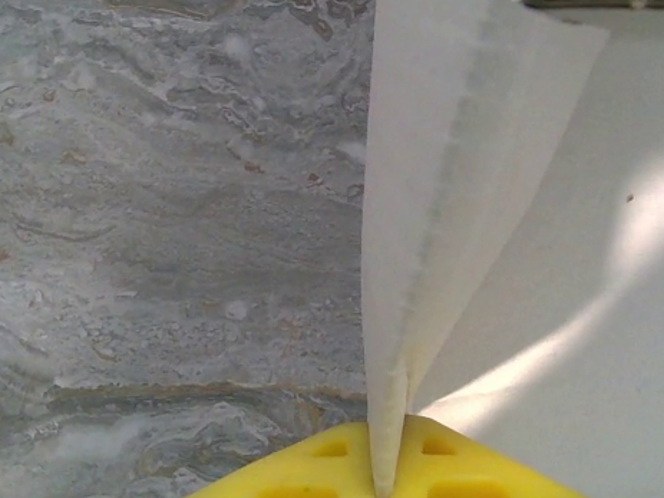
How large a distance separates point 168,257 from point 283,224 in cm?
6.0

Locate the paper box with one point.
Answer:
(650,271)

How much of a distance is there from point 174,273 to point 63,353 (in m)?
0.061

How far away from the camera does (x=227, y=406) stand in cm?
26.0

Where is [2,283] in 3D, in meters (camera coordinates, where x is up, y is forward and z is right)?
(-0.017, 0.281, -0.159)

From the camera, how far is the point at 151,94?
334 millimetres

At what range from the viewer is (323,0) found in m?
0.374

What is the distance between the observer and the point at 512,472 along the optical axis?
0.071m

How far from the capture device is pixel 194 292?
28.3 cm

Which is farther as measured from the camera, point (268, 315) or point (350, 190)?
point (350, 190)

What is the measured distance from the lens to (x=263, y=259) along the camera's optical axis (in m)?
0.292

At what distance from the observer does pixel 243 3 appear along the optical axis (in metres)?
0.369

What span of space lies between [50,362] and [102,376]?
25 mm

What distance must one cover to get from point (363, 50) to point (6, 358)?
260mm

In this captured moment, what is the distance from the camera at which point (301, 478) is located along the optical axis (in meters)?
0.072

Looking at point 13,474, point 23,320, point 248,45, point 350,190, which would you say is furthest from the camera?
point 248,45

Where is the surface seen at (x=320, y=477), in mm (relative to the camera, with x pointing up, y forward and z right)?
(-29, 72, -1)

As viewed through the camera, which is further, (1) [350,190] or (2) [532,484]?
(1) [350,190]
